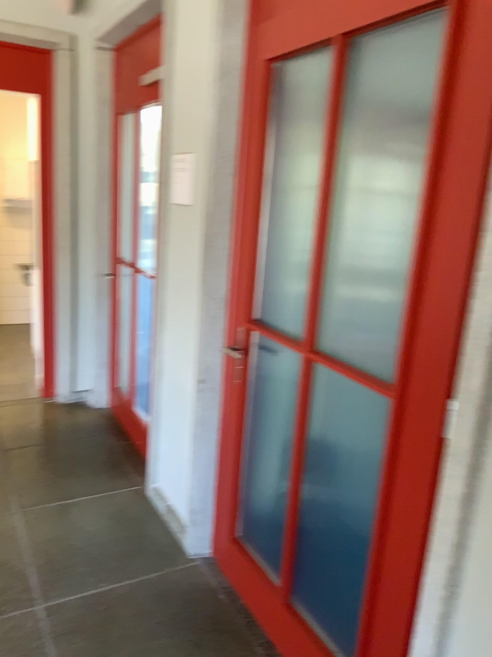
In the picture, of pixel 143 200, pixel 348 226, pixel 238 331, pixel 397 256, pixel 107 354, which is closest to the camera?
pixel 397 256

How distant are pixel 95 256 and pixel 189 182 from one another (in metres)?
1.72

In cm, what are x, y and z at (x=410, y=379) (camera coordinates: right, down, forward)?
(39, 14, 129)

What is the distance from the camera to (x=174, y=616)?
6.63 feet

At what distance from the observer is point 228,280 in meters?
2.08

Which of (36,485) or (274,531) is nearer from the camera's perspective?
(274,531)

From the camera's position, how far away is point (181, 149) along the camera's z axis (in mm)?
2375

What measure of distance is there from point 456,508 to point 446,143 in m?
0.75

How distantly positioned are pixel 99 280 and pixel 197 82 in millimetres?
1974

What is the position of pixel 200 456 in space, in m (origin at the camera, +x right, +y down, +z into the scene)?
(-0.19, 0.58, 2.32)

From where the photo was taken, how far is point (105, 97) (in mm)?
3529

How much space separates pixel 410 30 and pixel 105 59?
251 cm

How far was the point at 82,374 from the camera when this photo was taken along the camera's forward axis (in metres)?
4.07

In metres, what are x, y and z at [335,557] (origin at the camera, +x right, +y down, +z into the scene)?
(0.27, 0.71, 1.64)

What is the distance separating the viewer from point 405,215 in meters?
1.34

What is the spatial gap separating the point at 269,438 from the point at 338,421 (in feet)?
2.73

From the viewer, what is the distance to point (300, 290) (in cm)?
215

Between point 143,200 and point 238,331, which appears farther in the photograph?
point 143,200

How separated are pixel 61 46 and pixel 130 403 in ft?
7.64

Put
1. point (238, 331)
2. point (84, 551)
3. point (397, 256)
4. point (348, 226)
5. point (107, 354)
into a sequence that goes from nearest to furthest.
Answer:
point (397, 256), point (348, 226), point (238, 331), point (84, 551), point (107, 354)

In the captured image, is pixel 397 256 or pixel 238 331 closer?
pixel 397 256

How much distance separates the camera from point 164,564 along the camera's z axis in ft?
7.54

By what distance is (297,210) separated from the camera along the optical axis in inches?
83.1
